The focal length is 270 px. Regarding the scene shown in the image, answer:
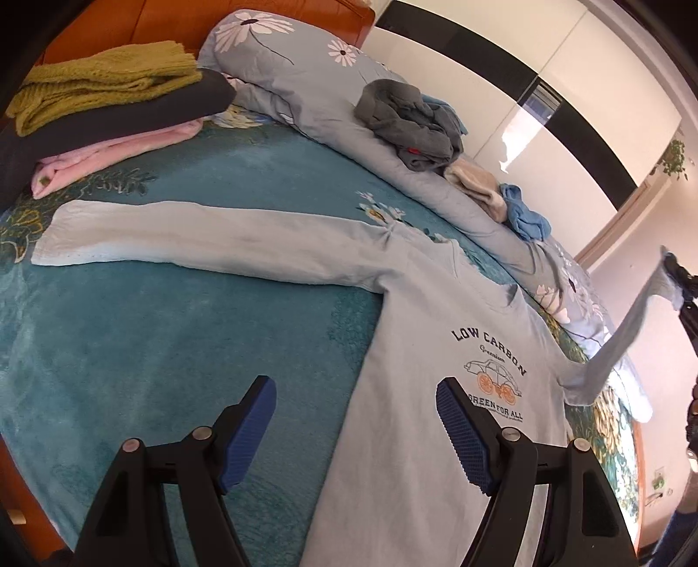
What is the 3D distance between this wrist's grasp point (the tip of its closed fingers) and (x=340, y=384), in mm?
65

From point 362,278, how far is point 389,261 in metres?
0.042

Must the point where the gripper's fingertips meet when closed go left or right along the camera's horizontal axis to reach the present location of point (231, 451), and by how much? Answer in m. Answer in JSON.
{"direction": "left", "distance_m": 0.035}

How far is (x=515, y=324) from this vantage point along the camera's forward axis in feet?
1.168

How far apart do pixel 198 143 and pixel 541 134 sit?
1835 mm

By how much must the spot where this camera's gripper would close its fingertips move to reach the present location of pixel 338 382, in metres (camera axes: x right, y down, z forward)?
(-0.010, 0.021, 0.060)

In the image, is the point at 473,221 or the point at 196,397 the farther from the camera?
the point at 473,221

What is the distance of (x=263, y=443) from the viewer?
0.142 metres

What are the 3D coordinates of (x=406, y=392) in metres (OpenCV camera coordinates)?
(0.042, 0.067, 0.201)

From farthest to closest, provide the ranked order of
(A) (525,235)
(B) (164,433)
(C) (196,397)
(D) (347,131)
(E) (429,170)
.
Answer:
(A) (525,235), (E) (429,170), (D) (347,131), (C) (196,397), (B) (164,433)

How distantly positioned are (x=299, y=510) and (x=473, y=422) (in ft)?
0.393

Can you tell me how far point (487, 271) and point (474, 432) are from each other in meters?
0.431

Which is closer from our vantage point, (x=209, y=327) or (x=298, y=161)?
(x=209, y=327)

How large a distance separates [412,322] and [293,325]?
0.115 m

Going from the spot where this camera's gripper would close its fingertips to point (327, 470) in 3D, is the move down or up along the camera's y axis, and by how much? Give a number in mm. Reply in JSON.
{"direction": "down", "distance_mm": 69}

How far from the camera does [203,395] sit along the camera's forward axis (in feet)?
0.464

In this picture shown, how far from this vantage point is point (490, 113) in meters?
1.180

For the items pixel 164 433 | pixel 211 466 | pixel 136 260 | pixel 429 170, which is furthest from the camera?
pixel 429 170

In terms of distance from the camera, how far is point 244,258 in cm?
21.0

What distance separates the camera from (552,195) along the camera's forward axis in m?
1.309

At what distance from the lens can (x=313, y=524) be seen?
0.393 ft

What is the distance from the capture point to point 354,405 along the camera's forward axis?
179 mm

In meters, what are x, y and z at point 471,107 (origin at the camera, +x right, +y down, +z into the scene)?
(0.740, -1.249, 1.213)

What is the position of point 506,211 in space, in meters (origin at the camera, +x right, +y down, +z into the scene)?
(0.360, -0.224, 0.526)

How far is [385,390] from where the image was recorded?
0.632 feet

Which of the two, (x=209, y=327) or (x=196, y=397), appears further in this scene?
(x=209, y=327)

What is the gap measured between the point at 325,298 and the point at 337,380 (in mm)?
78
